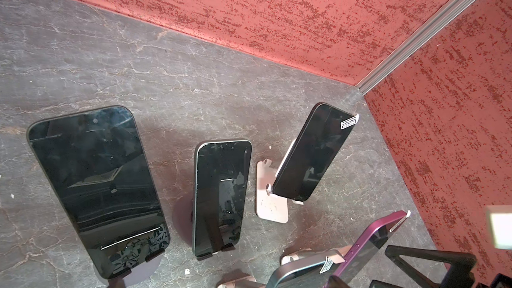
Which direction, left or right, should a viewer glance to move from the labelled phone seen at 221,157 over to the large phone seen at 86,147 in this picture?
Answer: Left
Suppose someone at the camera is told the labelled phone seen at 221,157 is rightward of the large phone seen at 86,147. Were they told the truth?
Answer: Yes
